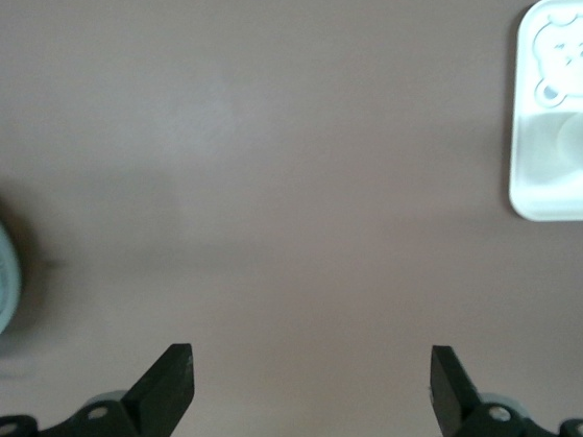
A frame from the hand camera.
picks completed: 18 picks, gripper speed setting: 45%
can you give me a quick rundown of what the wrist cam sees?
Mostly a bare, plain greyish-beige surface, with two black gripper fingers coming in along the bottom edge. A pale item with rounded corners and a raised cartoon animal face is cut off at the upper right, and part of a pale, round-edged object shows at the left edge.
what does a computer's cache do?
It keeps frequently used data close at hand so it can be accessed faster.
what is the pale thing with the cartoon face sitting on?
It's on a plain greyish-beige surface.
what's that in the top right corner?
It's a pale, rounded-corner molded item with a cartoon animal face on it, only partly in frame.
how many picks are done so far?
18 picks
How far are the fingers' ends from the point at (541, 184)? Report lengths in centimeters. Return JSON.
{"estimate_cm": 36.4}
